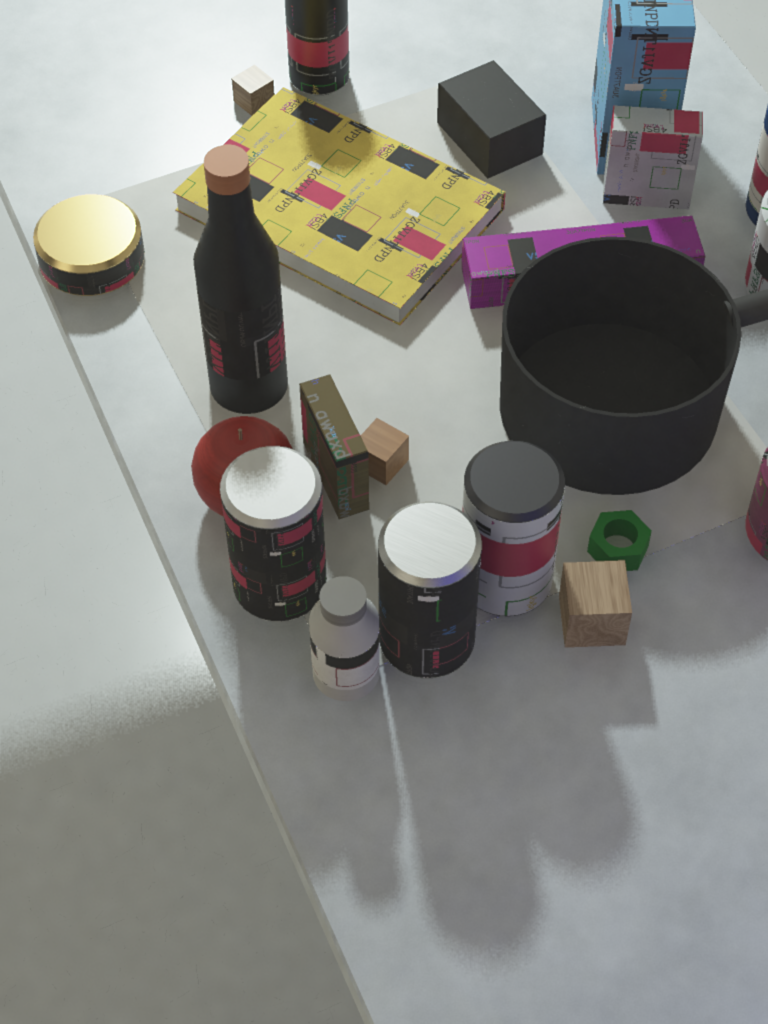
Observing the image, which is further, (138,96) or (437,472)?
(138,96)

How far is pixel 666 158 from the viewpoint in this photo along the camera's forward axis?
1.441 meters

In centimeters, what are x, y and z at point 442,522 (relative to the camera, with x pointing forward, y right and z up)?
(115.5, 3.7, -0.7)

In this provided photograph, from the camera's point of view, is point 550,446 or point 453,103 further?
point 453,103

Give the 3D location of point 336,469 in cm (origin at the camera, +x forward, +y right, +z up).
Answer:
(125.6, -3.3, 3.0)

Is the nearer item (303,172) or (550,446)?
(550,446)

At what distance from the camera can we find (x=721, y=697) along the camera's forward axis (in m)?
1.221

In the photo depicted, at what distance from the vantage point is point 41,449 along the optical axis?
2.224 meters

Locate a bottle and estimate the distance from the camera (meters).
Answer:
(344,640), 1.162 meters

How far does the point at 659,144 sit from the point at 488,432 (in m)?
0.282

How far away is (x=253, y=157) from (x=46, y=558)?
78.3 centimetres

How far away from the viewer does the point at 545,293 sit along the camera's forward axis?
1358 mm

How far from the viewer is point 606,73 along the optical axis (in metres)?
1.442

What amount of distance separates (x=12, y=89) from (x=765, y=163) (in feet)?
2.126

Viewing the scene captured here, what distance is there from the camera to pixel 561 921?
112.9cm

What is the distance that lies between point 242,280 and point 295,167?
270 millimetres

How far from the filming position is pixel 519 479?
3.854ft

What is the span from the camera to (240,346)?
4.261ft
